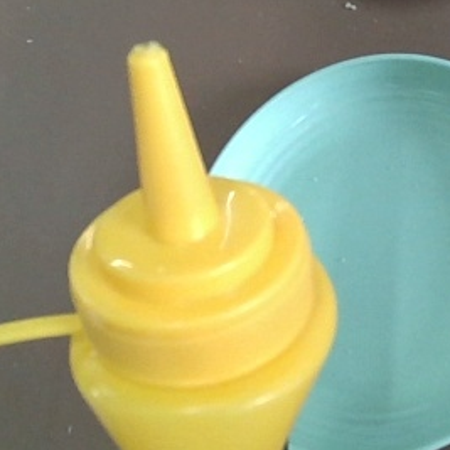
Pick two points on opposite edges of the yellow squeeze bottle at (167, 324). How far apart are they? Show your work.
Real size: about 3.8 cm
Opposite edges: (72, 297), (318, 368)
Size in pixels = sqrt((318 - 72)^2 + (368 - 297)^2) = 256 px
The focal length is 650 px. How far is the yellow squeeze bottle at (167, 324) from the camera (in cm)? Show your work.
Depth = focal length * real size / size in pixels = 650 * 3.8 / 256 = 9.6 cm
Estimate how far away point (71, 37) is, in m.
0.511
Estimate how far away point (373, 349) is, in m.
0.312
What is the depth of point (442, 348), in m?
0.295
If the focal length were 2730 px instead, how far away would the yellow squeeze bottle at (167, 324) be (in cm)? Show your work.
Depth = focal length * real size / size in pixels = 2730 * 3.8 / 256 = 40.5 cm
